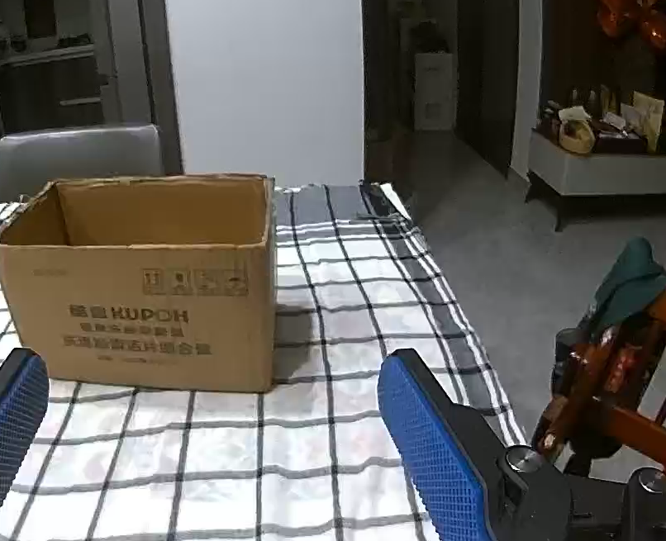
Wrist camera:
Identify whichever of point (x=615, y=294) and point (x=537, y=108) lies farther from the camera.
point (x=537, y=108)
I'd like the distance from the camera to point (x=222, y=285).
37.9cm
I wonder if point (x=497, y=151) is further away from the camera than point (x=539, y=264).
yes
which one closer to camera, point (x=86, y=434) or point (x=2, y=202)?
point (x=86, y=434)
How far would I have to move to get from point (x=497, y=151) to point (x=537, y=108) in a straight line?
58.9cm
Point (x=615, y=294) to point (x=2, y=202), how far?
101.8cm
